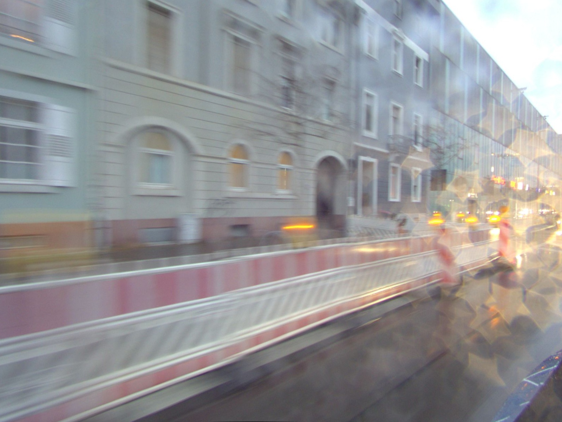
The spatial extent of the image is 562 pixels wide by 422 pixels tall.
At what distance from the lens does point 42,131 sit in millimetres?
8324

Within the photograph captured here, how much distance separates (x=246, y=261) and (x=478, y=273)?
6.63 metres

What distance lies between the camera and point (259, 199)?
13756 mm

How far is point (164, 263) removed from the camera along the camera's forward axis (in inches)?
309

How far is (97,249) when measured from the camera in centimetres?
920

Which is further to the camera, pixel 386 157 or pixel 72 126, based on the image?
pixel 386 157

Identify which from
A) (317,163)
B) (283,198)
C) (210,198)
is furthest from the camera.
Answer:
(317,163)

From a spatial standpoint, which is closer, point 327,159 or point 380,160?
point 327,159

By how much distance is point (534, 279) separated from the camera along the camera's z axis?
9694 millimetres

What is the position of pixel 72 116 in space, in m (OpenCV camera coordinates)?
(-5.46, -2.38, 8.73)

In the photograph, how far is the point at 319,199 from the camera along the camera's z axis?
19.7 meters

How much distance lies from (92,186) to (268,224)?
689 cm

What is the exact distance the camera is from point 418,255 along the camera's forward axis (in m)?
6.51

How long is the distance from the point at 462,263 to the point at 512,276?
464cm

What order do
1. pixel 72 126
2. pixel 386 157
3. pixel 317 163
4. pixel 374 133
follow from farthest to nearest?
pixel 386 157 → pixel 374 133 → pixel 317 163 → pixel 72 126

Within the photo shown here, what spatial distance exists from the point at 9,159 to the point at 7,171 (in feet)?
1.43

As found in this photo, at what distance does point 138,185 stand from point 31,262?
3638mm

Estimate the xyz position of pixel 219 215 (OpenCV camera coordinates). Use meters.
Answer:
(-2.19, 0.16, 12.35)

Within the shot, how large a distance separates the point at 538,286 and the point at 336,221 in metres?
9.96

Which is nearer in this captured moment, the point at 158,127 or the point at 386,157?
the point at 158,127

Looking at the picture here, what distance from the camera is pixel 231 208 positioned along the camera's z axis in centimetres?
1275

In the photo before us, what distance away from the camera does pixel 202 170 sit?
1179 cm

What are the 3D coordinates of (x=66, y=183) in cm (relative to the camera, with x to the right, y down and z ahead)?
(-555, -69, 866)
